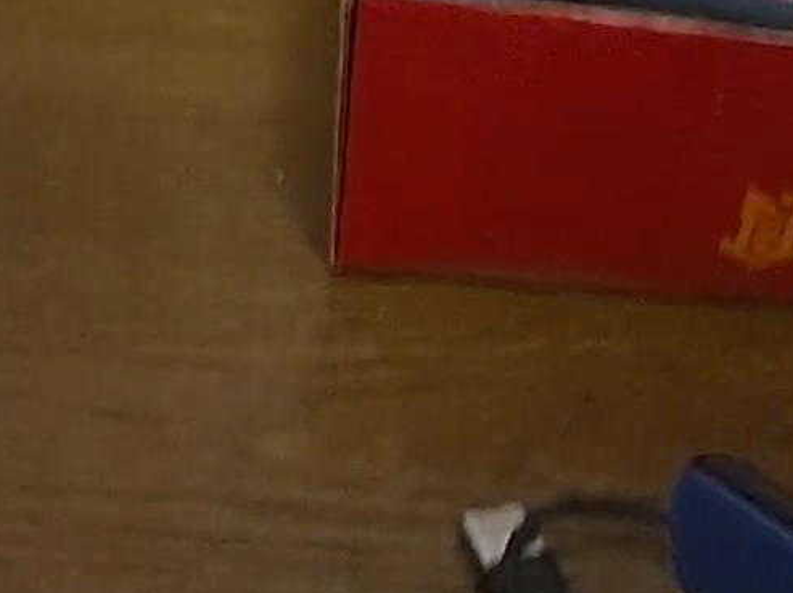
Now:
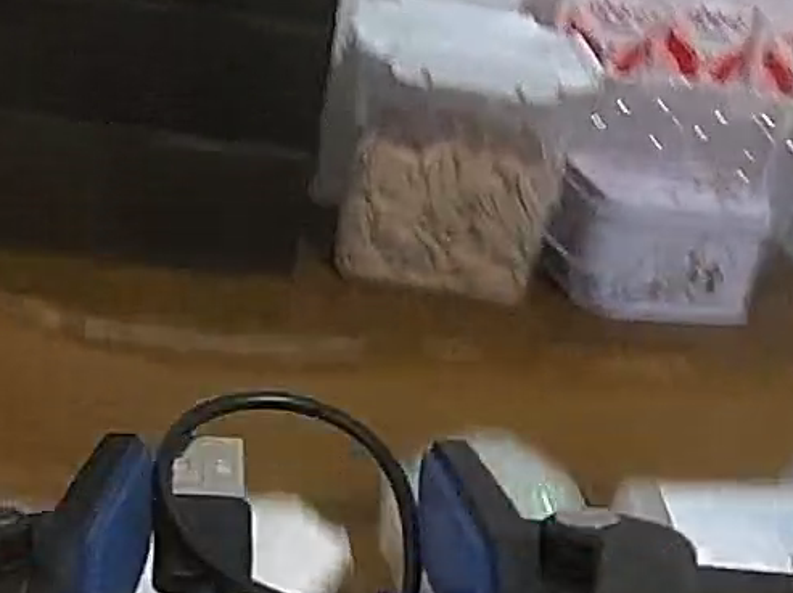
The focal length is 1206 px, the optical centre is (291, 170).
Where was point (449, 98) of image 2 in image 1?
out of view
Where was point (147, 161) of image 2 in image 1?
out of view
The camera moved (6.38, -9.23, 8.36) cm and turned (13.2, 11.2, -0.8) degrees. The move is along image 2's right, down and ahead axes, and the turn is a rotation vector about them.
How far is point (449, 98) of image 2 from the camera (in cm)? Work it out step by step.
Match in image 1: out of view, so can't triangulate
Estimated depth: about 55.1 cm
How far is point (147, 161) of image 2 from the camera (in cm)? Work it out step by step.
Match in image 1: out of view, so can't triangulate
Estimated depth: about 56.0 cm
